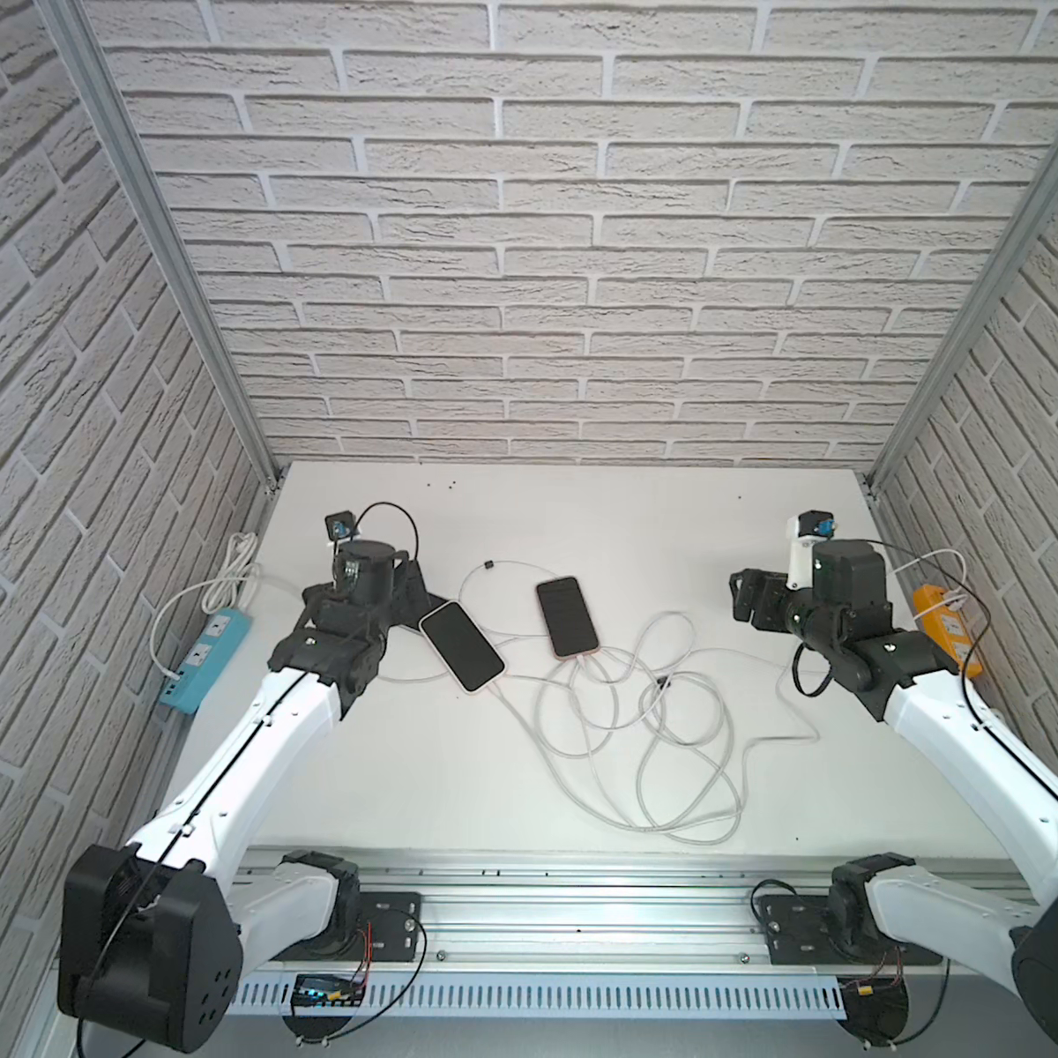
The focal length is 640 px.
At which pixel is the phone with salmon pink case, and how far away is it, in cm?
(570, 630), 99.1 cm
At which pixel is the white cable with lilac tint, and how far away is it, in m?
(487, 563), 1.090 m
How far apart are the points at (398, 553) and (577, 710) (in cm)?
39.6
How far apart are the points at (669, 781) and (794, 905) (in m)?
0.198
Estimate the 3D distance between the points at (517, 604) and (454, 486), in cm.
29.7
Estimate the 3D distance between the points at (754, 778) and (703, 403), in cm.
62.5
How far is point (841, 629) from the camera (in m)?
0.616
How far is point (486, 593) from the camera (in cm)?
106.2
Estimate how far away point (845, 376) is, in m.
1.094
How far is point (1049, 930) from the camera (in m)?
0.417
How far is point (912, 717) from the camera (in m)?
0.537
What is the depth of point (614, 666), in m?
0.975
